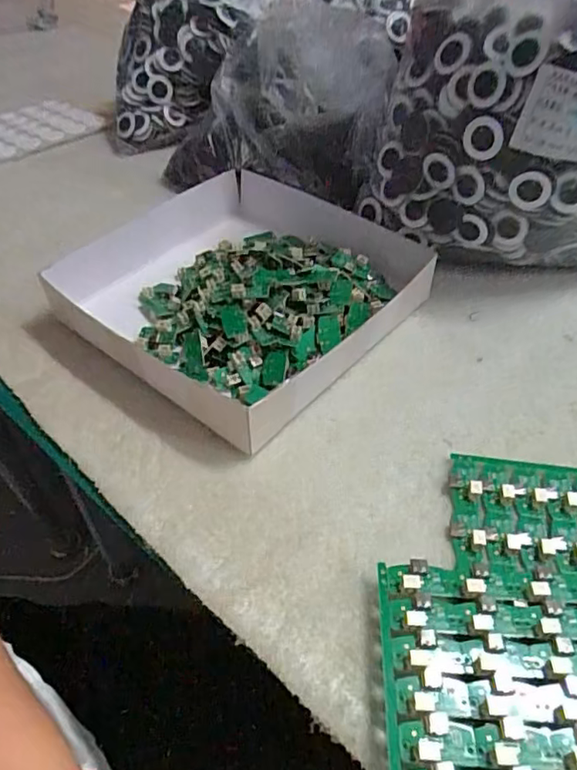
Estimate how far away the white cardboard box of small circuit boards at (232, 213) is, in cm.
43.8
